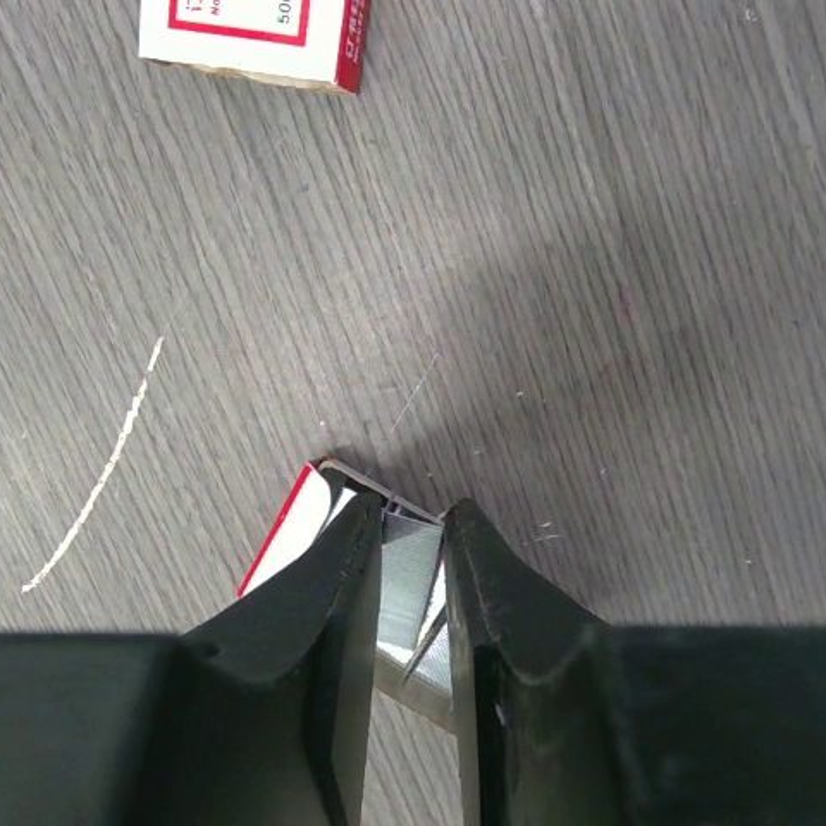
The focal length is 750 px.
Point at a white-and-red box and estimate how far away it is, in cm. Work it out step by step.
Pixel: (279, 42)
Opposite edges: (140, 46), (362, 46)
Size in the image = 362 − 140 = 222 px
Physical size ≈ 4.1 cm
Distance from the camera = focal length × physical size ÷ size in the image = 750 × 4.1 ÷ 222 = 13.9 cm
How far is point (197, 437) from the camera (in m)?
0.170
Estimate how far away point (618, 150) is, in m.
0.140
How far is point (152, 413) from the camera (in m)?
0.170
